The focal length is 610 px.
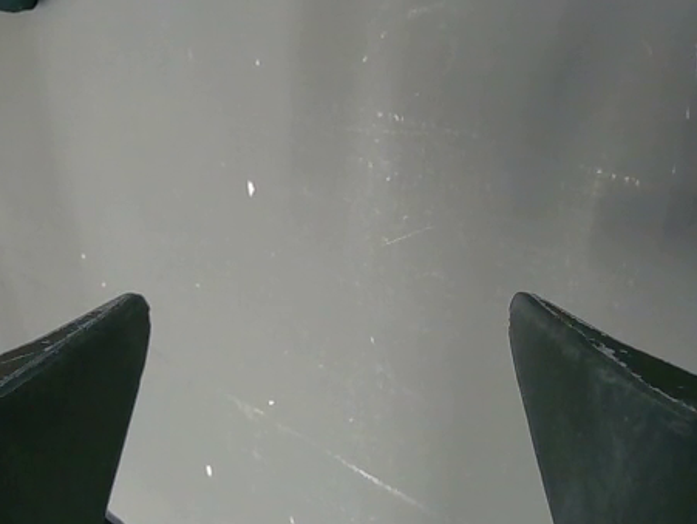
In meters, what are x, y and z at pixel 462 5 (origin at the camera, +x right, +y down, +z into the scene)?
(0.033, -0.074, 0.171)

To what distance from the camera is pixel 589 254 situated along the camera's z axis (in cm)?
17.7

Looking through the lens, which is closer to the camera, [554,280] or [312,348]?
[554,280]

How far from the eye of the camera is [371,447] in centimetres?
26.2

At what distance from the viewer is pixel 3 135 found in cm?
35.8

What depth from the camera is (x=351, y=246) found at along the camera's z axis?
22.9cm

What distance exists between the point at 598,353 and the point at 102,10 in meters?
0.255

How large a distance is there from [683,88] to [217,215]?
0.614ft

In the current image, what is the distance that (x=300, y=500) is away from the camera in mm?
308

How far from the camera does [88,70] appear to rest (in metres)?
0.286

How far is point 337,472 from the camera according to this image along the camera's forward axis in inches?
11.13

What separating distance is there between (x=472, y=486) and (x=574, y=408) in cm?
13.8

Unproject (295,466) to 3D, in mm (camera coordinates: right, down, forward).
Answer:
(-26, 99, 300)

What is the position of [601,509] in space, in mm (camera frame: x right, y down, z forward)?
(42, 41, 102)

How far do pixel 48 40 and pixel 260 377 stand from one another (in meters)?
0.200

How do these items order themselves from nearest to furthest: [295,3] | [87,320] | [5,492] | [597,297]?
[5,492] → [87,320] → [597,297] → [295,3]

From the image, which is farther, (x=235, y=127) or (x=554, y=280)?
(x=235, y=127)

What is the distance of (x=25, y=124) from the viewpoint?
339 millimetres

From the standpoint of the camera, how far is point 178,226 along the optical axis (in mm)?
287

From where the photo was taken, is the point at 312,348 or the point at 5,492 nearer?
the point at 5,492

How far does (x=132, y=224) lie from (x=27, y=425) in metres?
0.232

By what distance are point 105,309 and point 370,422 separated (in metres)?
0.153

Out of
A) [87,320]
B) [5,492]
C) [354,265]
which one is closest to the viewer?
[5,492]
